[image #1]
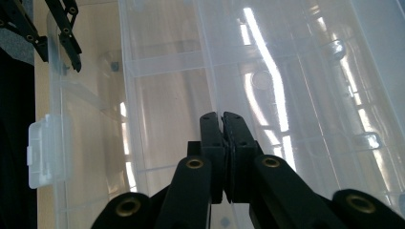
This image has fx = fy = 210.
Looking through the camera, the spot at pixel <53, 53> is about 212 mm away.
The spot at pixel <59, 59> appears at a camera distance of 217 mm.
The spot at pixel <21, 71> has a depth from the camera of 349 mm.
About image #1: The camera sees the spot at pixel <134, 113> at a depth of 301 mm.
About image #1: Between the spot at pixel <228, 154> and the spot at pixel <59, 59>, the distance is 221 mm.
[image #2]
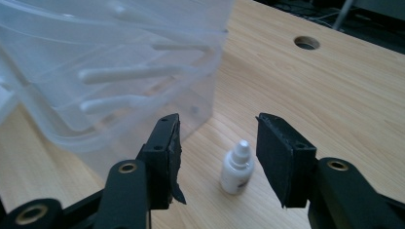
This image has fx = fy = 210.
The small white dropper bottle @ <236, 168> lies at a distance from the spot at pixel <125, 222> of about 152 mm.
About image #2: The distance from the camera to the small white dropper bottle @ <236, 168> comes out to 191 mm.
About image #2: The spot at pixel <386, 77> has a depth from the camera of 352 mm.
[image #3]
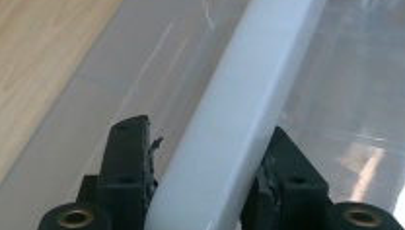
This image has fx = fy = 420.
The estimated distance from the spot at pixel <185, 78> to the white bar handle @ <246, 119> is 286 mm.
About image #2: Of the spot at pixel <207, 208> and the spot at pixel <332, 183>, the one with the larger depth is the spot at pixel <207, 208>.
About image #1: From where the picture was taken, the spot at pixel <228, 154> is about 82 mm away.
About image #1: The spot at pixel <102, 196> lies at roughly 273 mm from the camera.
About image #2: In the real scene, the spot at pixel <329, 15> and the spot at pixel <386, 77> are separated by 1756 mm, point to point.
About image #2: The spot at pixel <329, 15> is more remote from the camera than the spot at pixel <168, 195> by 1671 mm.
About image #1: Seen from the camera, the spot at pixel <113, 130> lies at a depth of 294 mm.
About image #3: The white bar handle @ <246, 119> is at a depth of 95 mm.
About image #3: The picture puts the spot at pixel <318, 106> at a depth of 384 mm.
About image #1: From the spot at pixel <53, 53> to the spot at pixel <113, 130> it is 123 mm.
